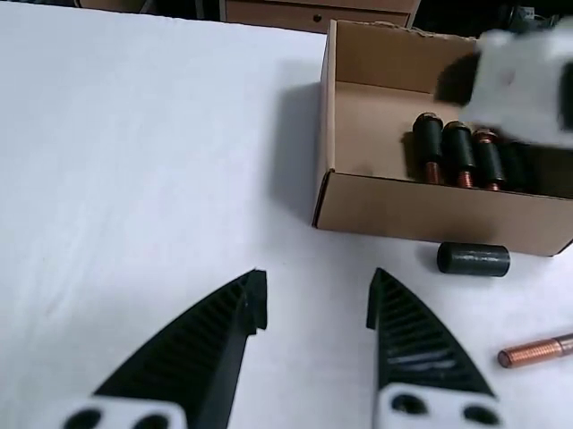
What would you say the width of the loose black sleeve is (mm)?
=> 18 millimeters
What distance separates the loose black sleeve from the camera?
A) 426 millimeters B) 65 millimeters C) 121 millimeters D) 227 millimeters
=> D
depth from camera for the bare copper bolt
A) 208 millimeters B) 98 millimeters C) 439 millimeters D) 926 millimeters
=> A
